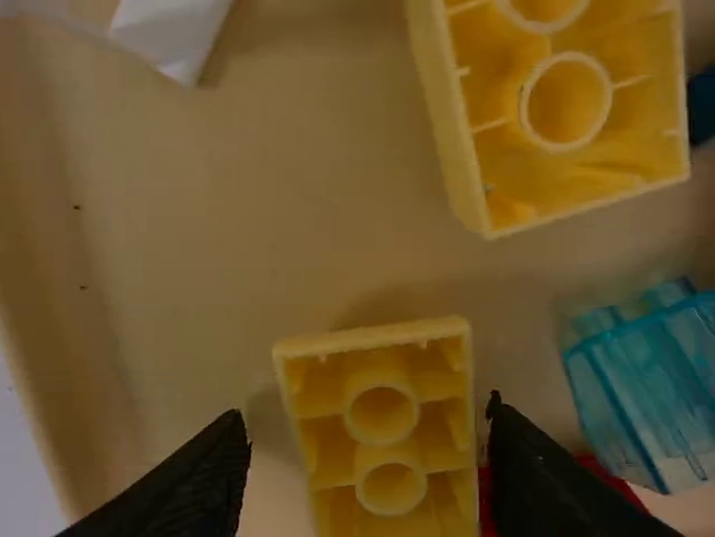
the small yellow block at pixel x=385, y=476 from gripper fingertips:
1.5 centimetres
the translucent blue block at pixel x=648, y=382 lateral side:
right
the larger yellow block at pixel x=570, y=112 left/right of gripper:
right
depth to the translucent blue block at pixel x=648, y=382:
8.8 centimetres
